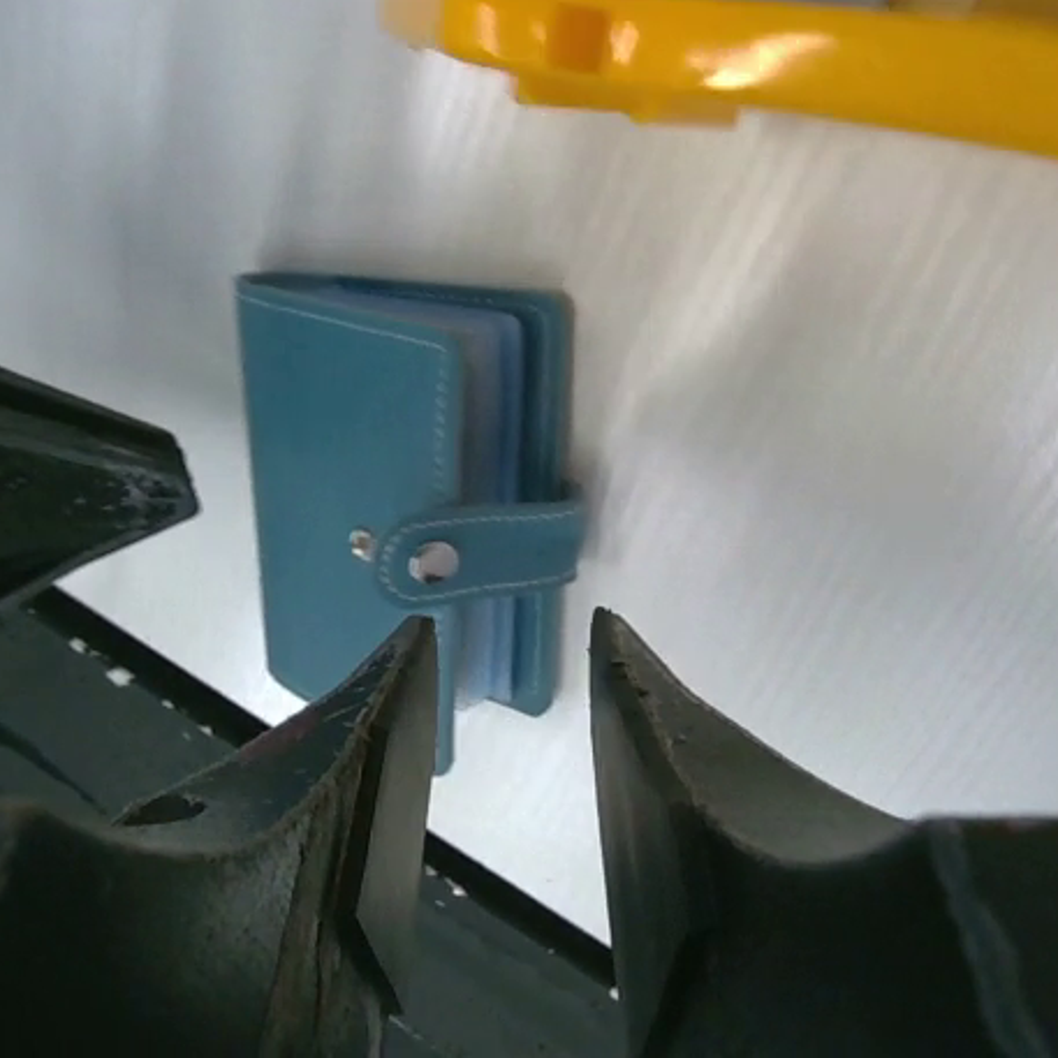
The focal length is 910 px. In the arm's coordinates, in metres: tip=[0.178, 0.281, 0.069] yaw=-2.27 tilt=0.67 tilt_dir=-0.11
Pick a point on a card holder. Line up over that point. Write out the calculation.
Card holder: at (406, 403)
Spot straight below the gripper: (631, 516)
Gap right in the picture: about -0.038 m
Gap up in the picture: about 0.028 m
Picture right, in the arm's axes = (cos(yaw), sin(yaw)) = (cos(-2.27), sin(-2.27)) = (-0.644, -0.765)
Picture up, in the arm's axes = (-sin(yaw), cos(yaw)) = (0.765, -0.644)
Move = gap right * picture right + gap up * picture up = -0.038 * (-0.644, -0.765) + 0.028 * (0.765, -0.644) = (0.046, 0.011) m
Target = tip + move = (0.178, 0.281) + (0.046, 0.011) = (0.224, 0.292) m
Distance to move = sqrt(0.046^2 + 0.011^2) = 0.047 m
Lined up before the move (within 0.02 m)? 0.047 >= 0.02, so no
